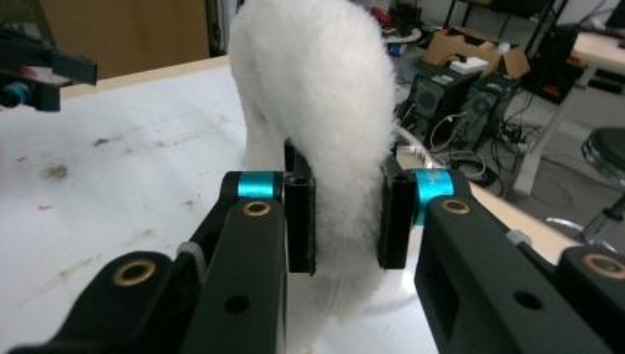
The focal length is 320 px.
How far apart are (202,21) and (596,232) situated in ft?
7.369

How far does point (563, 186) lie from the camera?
157.9cm

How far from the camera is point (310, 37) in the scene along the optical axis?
3.62 inches

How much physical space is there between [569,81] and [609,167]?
1.991 metres

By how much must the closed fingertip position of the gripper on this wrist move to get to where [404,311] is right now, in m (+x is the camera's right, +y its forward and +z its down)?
(0.069, 0.156, 0.107)

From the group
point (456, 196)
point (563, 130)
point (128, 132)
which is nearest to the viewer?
point (456, 196)

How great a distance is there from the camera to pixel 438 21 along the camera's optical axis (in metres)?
3.126

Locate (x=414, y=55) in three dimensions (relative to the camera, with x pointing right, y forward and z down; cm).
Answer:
(93.8, 291.5, -110.6)

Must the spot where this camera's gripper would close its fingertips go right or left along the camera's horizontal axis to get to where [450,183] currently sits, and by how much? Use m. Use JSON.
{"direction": "right", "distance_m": 0.029}

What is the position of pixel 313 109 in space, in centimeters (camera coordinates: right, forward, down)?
(0.0, 9.2, -1.9)

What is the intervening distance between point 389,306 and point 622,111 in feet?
5.910

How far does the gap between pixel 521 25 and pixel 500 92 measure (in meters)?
1.558

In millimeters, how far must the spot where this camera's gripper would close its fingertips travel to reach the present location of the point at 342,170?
20

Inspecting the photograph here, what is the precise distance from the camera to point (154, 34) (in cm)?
193.5

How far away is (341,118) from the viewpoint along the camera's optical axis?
9.1cm

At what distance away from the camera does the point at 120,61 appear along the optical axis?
6.221 feet

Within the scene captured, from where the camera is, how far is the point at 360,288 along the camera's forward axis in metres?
0.116

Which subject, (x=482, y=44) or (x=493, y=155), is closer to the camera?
(x=493, y=155)

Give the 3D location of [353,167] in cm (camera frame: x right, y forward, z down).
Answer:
(1.2, 9.4, -0.3)

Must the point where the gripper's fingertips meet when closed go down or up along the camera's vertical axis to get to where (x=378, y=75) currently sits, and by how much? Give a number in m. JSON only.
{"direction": "up", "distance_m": 0.036}

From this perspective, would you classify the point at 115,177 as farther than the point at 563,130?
No

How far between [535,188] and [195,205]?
1713 mm

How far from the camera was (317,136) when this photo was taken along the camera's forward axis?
9.3cm

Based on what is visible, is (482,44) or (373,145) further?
(482,44)

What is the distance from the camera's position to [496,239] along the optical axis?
6.4 cm

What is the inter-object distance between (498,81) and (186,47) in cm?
187.4

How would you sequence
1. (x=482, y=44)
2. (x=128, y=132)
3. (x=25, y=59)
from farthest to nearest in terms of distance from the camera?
(x=482, y=44) > (x=128, y=132) > (x=25, y=59)
